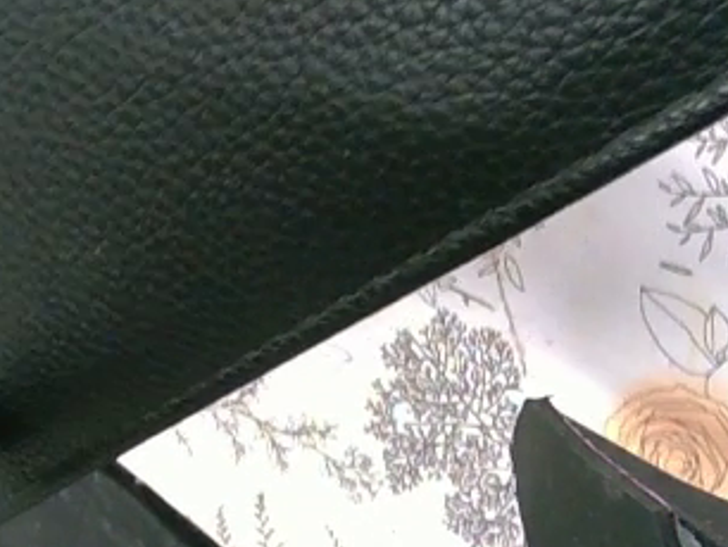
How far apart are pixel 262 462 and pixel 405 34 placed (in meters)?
0.231

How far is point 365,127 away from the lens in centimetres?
11.0

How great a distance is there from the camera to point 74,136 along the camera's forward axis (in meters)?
0.121

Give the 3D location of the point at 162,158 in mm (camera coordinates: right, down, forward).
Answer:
(-26, -15, 118)

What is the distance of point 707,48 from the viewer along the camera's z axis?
0.099 meters

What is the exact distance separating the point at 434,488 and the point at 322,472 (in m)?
0.041

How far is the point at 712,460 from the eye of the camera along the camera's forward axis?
23.5 centimetres

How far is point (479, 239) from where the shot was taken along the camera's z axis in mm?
111

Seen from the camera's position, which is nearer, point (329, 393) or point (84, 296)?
point (84, 296)

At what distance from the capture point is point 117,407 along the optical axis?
13.4 cm

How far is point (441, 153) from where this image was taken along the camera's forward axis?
4.28 inches

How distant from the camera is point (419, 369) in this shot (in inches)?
11.04

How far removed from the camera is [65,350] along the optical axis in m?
0.132

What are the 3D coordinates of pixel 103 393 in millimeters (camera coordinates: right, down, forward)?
(-38, 18, 133)

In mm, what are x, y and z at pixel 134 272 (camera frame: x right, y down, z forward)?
(-31, 0, 125)

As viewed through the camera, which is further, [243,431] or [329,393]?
[243,431]

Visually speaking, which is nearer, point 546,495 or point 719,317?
point 546,495

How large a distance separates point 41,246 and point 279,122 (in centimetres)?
4.1

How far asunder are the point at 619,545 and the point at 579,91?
0.168 ft

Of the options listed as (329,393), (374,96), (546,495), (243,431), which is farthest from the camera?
(243,431)

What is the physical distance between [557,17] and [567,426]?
6.0 cm

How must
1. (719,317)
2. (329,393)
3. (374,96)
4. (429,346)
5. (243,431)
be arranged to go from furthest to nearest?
(243,431) → (329,393) → (429,346) → (719,317) → (374,96)
